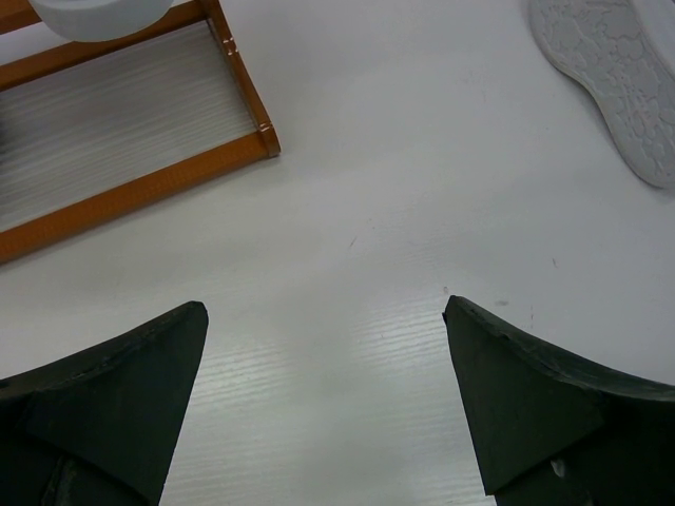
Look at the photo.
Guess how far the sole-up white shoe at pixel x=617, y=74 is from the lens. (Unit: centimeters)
33.8 cm
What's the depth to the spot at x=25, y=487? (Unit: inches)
2.6 in
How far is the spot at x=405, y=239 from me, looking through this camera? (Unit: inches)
13.3 in
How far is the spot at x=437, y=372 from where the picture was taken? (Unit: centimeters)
30.3 cm
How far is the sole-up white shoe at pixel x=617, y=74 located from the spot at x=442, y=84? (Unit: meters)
0.141 m
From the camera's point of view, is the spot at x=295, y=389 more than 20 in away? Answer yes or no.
no
